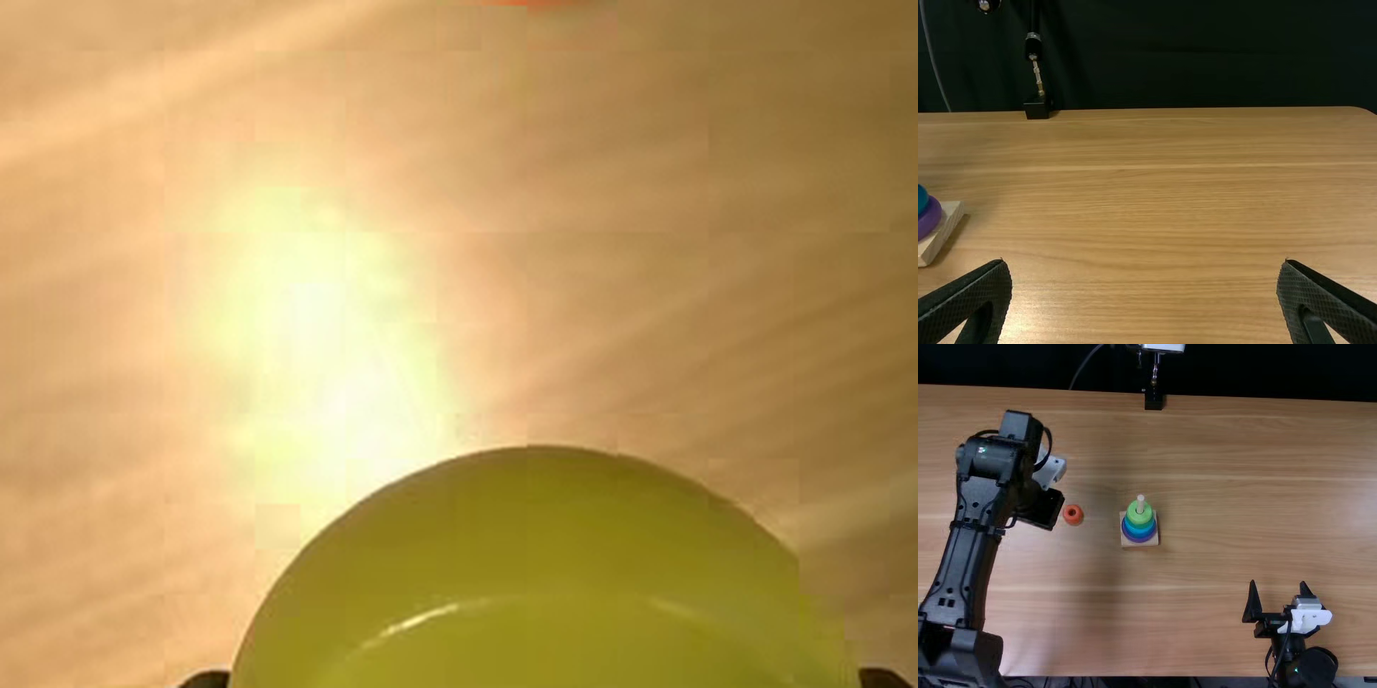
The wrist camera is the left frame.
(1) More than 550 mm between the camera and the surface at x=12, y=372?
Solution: no
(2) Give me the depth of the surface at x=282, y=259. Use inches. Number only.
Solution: 10.6
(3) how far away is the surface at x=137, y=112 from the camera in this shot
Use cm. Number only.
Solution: 25.9
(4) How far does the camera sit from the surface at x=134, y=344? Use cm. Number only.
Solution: 27.8
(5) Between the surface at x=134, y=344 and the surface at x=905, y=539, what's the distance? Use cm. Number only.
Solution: 20.6
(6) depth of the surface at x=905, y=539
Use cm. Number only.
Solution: 28.9
